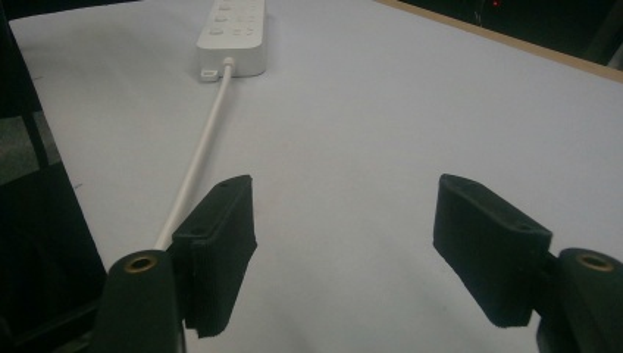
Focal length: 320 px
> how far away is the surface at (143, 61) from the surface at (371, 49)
~0.273 m
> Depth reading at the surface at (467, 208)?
~0.085 m
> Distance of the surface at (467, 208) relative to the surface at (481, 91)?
~0.298 m
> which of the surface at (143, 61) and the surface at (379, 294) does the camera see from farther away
the surface at (143, 61)
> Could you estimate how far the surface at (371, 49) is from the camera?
~0.406 m
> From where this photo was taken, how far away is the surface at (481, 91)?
~0.332 m
